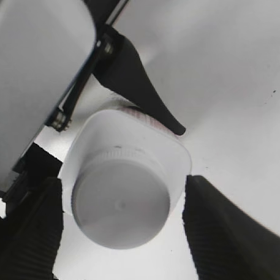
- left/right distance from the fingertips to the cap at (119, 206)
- Left: 0.2 centimeters.
